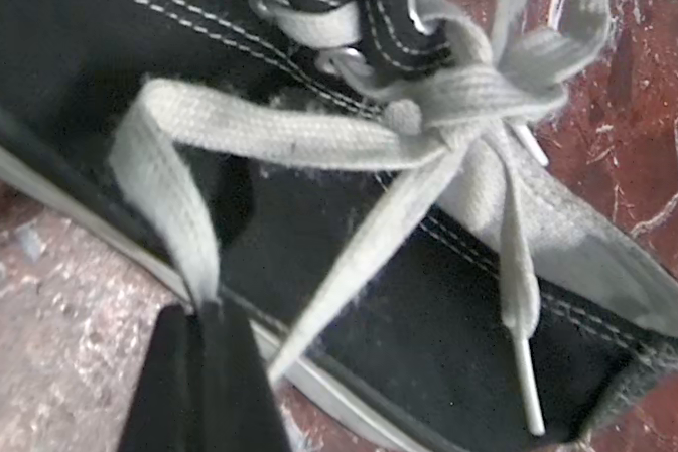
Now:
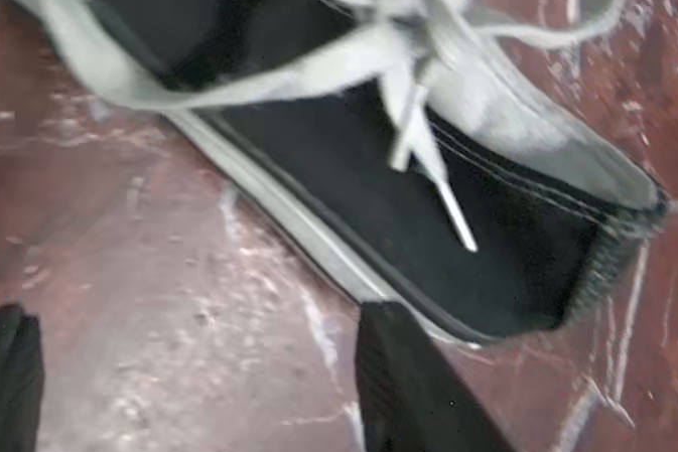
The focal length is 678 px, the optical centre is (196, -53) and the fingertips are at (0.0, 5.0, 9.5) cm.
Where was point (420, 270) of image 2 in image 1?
[429, 403]
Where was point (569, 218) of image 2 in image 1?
[597, 343]
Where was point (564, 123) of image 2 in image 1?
[582, 217]
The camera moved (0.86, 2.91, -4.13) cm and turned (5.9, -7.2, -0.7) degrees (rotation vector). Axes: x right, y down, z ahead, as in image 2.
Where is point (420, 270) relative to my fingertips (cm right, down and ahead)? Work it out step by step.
Match in image 1: (429, 403)
Lens distortion: small
With the camera's turn undone = (429, 403) rotated by (-5.9, 7.2, 0.7) degrees = (547, 547)
Shift in y = 547 − 270 = 277 px
Pixels from centre = 547 − (-53) = 600 px
Depth = (focal length × move down − pixels from centre × move ahead) / shift = (678 × 2.91 − 600 × (-4.13)) / 277 = (1972.98 − (-2478)) / 277 = 4450.98 / 277 = 16.1 cm
Right of the camera ≈ 5.3 cm
Down from the camera ≈ 7.2 cm
From the fingertips = (right, down, depth) − fingertips = (5.3, 7.2, 16.1) − (0.0, 5.0, 9.5) = (5.3, 2.2, 6.6) cm
Between the fingers? no
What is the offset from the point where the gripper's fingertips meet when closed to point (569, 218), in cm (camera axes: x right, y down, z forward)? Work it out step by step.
Match in image 1: (597, 343)
Lens distortion: small
With the camera's turn undone = (597, 343) rotated by (-5.9, 7.2, 0.7) degrees = (753, 494)
Shift in y = 494 − 218 = 276 px
Pixels from centre = 494 − (-53) = 547 px
Depth = (focal length × move down − pixels from centre × move ahead) / shift = (678 × 2.91 − 547 × (-4.13)) / 276 = (1972.98 − (-2259.11)) / 276 = 4232.09 / 276 = 15.3 cm
Right of the camera ≈ 8.5 cm
Down from the camera ≈ 5.8 cm
From the fingertips = (right, down, depth) − fingertips = (8.5, 5.8, 15.3) − (0.0, 5.0, 9.5) = (8.5, 0.8, 5.8) cm
Between the fingers? no
